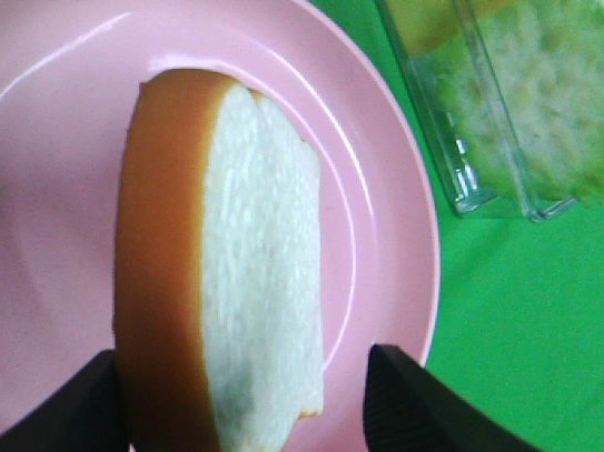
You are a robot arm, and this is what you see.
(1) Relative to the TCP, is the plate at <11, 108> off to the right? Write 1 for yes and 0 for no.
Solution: 0
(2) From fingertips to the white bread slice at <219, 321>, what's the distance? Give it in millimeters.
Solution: Around 27mm
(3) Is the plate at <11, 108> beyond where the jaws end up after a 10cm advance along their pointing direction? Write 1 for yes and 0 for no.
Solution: 0
